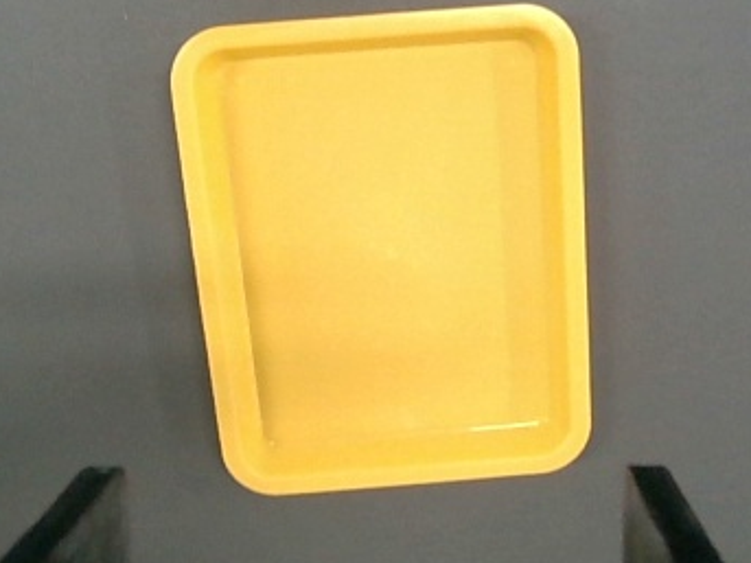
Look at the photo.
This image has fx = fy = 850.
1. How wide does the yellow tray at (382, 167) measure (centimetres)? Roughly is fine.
About 27 centimetres
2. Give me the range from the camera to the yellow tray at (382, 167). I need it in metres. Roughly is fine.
About 0.59 metres
